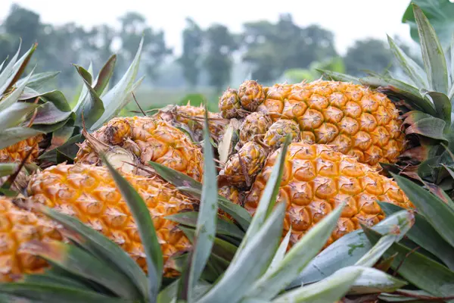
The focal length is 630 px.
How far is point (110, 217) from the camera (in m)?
0.52
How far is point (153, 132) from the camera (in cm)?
64.9
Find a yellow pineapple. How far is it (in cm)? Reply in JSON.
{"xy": [326, 189], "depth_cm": 57.9}
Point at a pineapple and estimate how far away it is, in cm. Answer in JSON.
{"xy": [335, 117], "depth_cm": 71.2}
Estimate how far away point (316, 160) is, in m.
0.60
